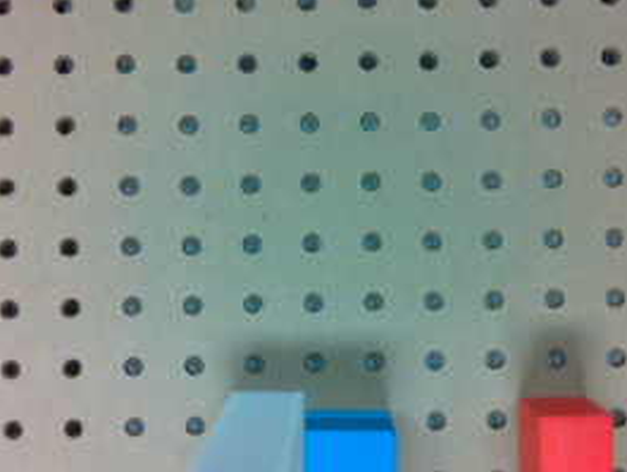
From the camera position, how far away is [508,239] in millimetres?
299

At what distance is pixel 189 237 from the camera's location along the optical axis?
0.305m

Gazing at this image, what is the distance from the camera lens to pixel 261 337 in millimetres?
303

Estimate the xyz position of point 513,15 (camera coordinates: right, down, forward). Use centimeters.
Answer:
(8.2, -9.0, 29.6)

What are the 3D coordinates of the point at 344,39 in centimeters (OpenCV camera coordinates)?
(1.3, -8.0, 29.8)

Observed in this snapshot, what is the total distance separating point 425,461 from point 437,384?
0.032m

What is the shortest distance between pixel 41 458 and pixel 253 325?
0.102 meters

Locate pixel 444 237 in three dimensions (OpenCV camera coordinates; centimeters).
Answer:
(5.4, 0.1, 30.0)

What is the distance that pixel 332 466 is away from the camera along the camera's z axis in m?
0.274

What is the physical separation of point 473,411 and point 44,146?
20.7 centimetres

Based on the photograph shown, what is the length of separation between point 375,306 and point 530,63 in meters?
0.118

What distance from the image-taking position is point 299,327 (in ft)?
0.993

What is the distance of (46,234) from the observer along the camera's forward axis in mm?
305

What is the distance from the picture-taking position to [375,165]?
0.300 metres

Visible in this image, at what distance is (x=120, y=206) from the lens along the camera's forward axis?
304 millimetres

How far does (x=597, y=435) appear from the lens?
0.271 metres

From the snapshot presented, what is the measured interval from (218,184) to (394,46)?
0.092 meters

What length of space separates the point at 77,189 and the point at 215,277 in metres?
0.068
